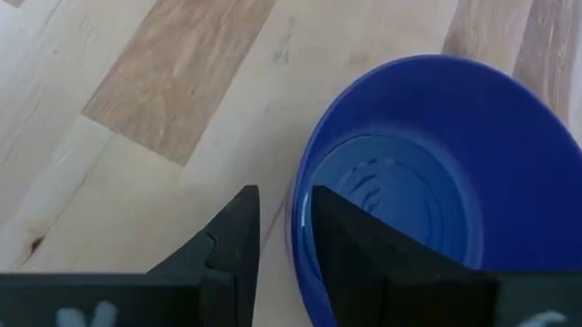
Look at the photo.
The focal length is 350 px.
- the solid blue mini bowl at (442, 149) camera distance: 0.157 meters.
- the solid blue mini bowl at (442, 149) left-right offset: 0.075 meters right.
